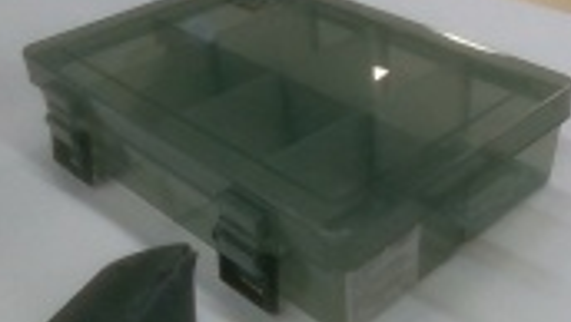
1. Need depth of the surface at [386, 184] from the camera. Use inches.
9.2 inches
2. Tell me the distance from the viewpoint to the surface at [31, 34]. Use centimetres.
46.4 centimetres
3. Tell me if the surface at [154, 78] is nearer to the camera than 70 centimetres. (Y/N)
Y
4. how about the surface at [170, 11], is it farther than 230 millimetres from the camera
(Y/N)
Y
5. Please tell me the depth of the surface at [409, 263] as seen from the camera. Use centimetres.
24.2 centimetres
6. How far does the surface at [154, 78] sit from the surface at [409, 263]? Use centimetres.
14.6 centimetres
